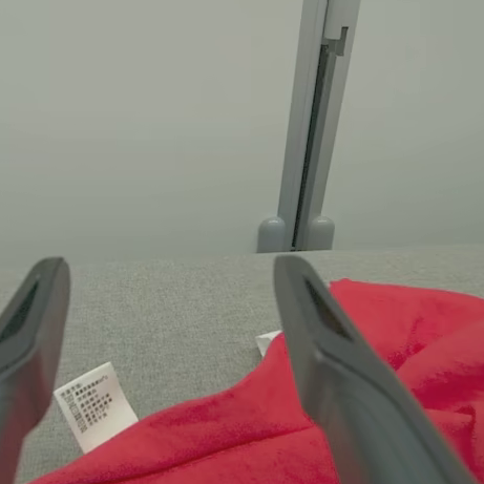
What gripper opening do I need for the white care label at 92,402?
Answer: About 0.025 meters
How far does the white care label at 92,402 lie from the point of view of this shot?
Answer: About 0.211 meters
